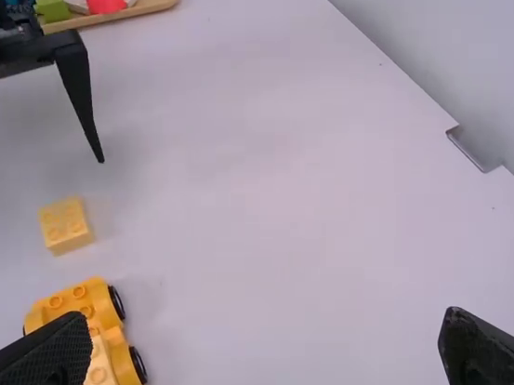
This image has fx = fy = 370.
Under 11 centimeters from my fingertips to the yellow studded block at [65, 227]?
No.
